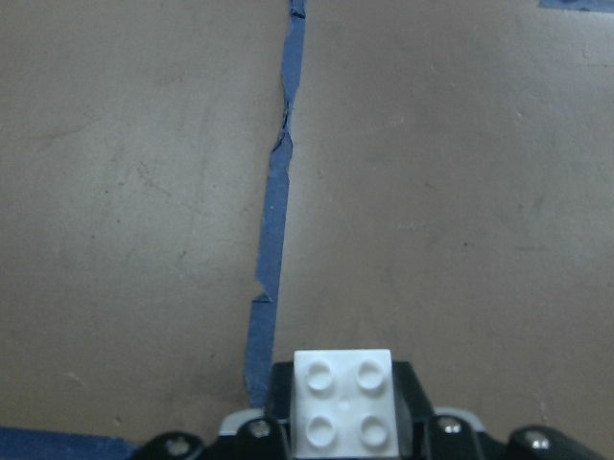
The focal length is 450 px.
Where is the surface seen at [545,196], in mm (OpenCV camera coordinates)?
(105, -15, 199)

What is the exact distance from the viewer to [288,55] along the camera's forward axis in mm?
229

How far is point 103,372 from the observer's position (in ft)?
0.535

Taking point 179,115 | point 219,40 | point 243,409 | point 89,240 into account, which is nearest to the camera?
point 243,409

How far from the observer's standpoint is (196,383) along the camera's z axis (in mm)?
162

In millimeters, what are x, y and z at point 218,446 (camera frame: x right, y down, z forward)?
(-23, 55, 114)

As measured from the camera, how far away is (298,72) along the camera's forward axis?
0.225 metres

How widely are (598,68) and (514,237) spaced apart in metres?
0.116

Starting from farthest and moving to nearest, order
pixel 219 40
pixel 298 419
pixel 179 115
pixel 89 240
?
pixel 219 40
pixel 179 115
pixel 89 240
pixel 298 419

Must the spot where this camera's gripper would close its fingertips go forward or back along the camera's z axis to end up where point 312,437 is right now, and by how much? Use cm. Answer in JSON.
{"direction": "back", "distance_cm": 2.4}

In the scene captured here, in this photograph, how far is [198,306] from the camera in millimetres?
174

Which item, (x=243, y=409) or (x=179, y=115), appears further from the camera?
(x=179, y=115)

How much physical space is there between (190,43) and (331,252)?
13.5cm

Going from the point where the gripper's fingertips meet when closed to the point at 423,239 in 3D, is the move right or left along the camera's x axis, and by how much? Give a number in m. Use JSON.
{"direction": "right", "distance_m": 0.037}

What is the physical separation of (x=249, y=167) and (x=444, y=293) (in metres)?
0.100

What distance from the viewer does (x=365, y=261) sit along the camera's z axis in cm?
18.4

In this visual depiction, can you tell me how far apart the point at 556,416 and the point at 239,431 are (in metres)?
0.120

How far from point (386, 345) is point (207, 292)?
2.85 inches

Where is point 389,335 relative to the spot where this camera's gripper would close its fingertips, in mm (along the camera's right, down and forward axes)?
(19, -17, 12)

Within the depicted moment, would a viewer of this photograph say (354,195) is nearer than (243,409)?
No

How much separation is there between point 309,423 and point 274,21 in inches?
7.87

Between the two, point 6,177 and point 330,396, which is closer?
point 330,396

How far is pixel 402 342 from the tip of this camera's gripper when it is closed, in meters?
0.030

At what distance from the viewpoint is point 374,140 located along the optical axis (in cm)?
20.9

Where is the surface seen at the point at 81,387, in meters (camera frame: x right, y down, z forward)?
(-0.082, 0.057, 0.161)

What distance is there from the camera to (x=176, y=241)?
18.5 cm

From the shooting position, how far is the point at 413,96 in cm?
22.0
